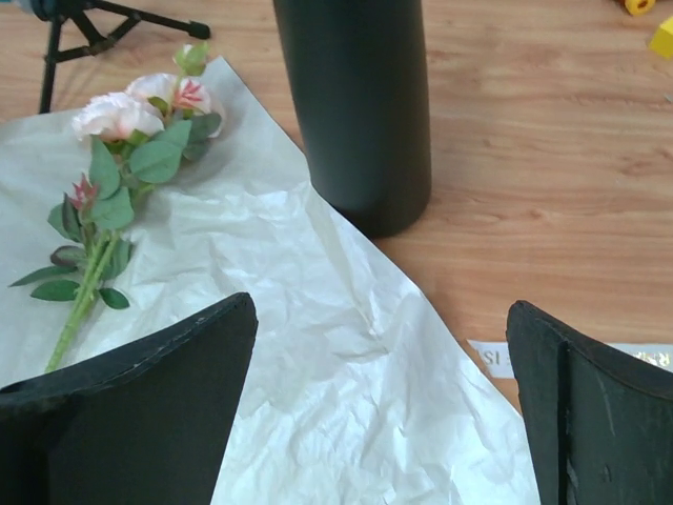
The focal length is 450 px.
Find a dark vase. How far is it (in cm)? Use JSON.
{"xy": [350, 39], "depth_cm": 22.1}
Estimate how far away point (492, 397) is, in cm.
31.1
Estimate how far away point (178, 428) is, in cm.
9.8
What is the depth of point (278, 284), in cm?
35.4
